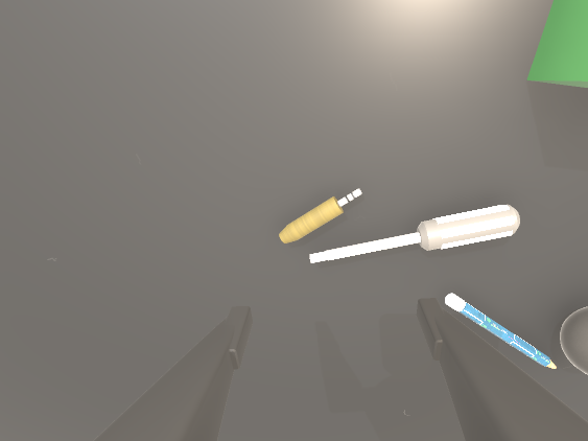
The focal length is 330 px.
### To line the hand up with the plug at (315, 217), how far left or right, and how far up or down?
0.008 m left, 0.013 m up

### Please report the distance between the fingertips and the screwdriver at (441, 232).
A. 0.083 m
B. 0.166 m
A

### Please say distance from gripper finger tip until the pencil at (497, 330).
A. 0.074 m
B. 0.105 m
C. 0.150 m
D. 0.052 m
C

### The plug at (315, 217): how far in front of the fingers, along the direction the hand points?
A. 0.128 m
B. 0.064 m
B

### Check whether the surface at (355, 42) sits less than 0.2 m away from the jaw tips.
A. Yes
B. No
A

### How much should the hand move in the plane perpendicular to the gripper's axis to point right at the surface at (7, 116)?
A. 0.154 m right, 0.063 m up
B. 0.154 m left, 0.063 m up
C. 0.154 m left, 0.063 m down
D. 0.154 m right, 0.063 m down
B

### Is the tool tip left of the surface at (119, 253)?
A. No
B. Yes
A

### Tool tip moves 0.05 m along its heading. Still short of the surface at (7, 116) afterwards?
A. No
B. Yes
B

